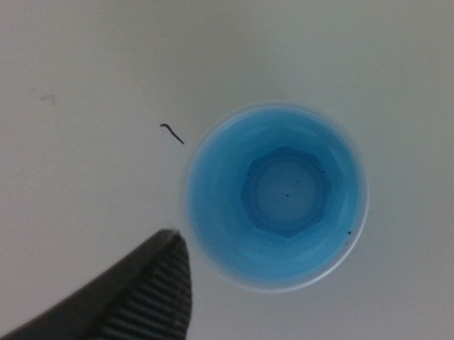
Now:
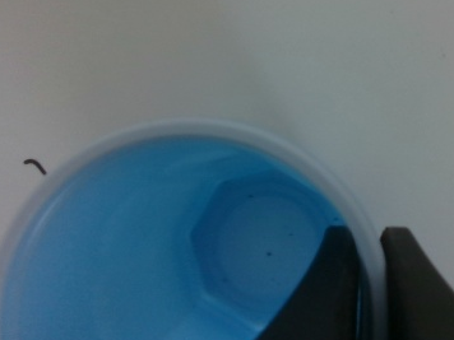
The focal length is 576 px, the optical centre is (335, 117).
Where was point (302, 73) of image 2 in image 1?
[324, 78]
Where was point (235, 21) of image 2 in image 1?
[283, 46]
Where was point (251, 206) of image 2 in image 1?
[291, 160]
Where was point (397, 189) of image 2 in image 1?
[382, 150]
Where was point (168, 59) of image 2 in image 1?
[241, 69]
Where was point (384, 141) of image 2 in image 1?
[374, 121]
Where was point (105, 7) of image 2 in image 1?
[203, 37]
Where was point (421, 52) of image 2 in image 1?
[397, 67]
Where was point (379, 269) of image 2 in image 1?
on the gripper
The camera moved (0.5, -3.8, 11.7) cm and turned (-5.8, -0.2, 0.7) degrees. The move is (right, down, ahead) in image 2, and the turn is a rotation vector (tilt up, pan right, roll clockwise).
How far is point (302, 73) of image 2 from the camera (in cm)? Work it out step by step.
Match in image 1: (324, 78)
Lens distortion: small
Corrected for the turn = (324, 78) rotated by (5.8, 0.2, -0.7) degrees = (325, 19)
Disparity in y = 19 - 73 = -54 px
Pixels from centre = 19 - 117 = -98 px
Depth = (focal length * move down - pixels from centre * move ahead) / disparity = (576 * (-3.8) - (-98) * 11.7) / (-54) = (-2188.8 - (-1146.6)) / (-54) = -1042.2 / (-54) = 19.3 cm
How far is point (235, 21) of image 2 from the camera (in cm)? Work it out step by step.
Match in image 1: (283, 46)
Lens distortion: small
Corrected for the turn = (283, 46) rotated by (5.8, 0.2, -0.7) degrees = (283, -13)
Disparity in x = 283 - 235 = 48 px
Pixels from centre = 283 - 335 = -52 px
Depth = (focal length * move right - pixels from centre * move ahead) / disparity = (576 * 0.5 - (-52) * 11.7) / 48 = (288 - (-608.4)) / 48 = 896.4 / 48 = 18.7 cm
